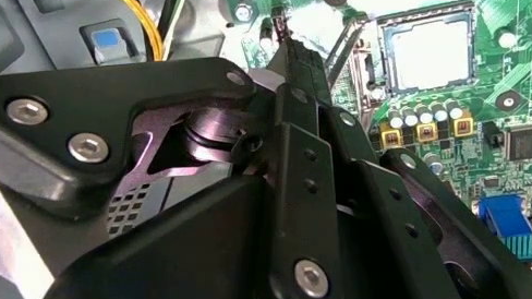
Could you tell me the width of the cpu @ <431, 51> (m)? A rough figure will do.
0.04 m
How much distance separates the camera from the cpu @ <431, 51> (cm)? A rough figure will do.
20 cm
